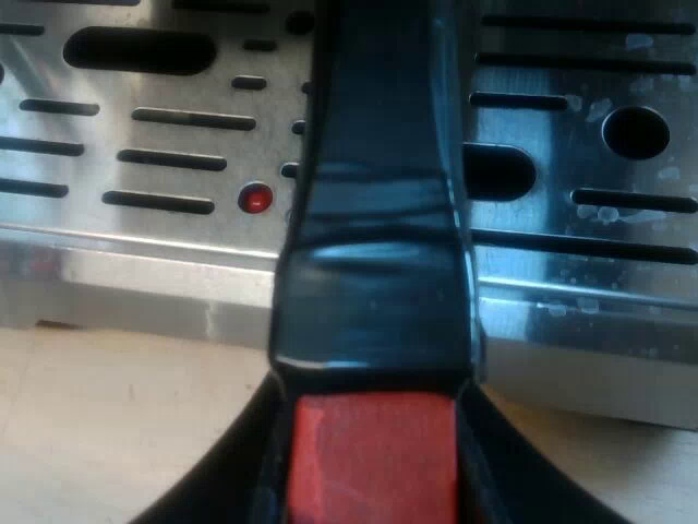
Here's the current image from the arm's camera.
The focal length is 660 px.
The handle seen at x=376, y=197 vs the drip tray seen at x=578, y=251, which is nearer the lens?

The handle.

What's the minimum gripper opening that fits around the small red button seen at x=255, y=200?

1.1 cm.

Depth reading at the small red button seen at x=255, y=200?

21.4 cm.

